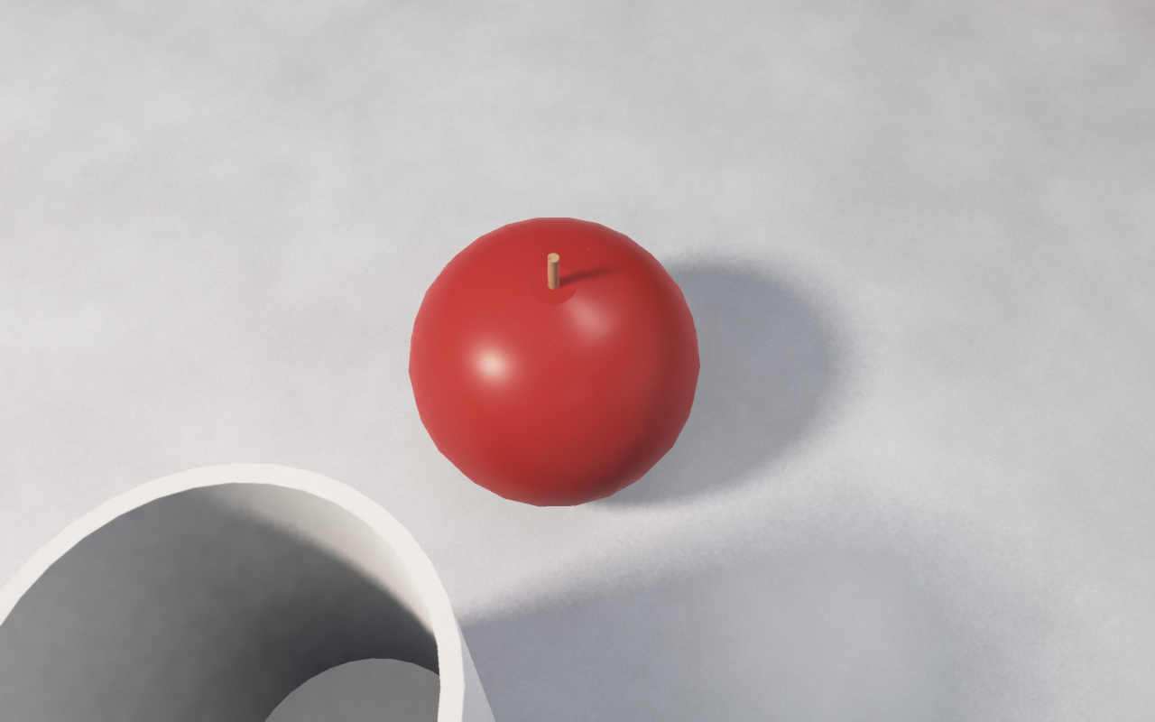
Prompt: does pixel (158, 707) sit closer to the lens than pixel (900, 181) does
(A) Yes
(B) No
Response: A

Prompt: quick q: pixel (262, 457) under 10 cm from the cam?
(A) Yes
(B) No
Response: B

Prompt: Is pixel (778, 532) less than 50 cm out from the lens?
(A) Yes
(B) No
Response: A

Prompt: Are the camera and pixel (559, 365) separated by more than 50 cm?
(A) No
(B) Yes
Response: A

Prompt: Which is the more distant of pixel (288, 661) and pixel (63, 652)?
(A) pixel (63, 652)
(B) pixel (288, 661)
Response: B

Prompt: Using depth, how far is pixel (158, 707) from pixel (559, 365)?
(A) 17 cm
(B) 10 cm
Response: B

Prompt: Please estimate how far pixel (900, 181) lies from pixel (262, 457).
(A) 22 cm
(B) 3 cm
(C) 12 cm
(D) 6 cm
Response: A

